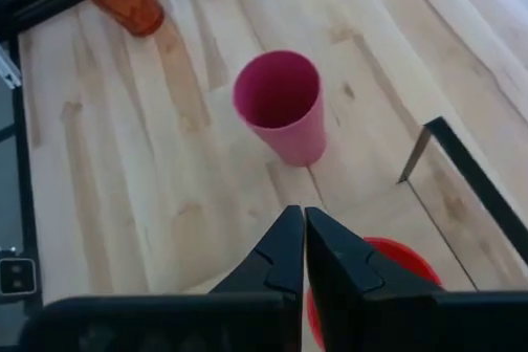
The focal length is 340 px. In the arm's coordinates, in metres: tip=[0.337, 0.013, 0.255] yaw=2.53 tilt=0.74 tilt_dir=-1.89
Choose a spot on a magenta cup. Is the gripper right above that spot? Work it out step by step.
Magenta cup: pixel (278, 104)
Where the gripper would land: (353, 265)
Gap right in the picture ~ -0.062 m
Gap up in the picture ~ 0.155 m
Picture right, in the arm's axes = (cos(yaw), sin(yaw)) = (cos(2.53), sin(2.53)) = (-0.819, 0.574)
Picture up, in the arm's axes = (-sin(yaw), cos(yaw)) = (-0.574, -0.819)
Move = gap right * picture right + gap up * picture up = -0.062 * (-0.819, 0.574) + 0.155 * (-0.574, -0.819) = (-0.038, -0.163) m
New position = tip + move = (0.337, 0.013) + (-0.038, -0.163) = (0.299, -0.150) m
Length of the move = sqrt((-0.038)**2 + (-0.163)**2) = 0.167 m
Lined up (within 0.02 m)? 0.167 >= 0.02, so no
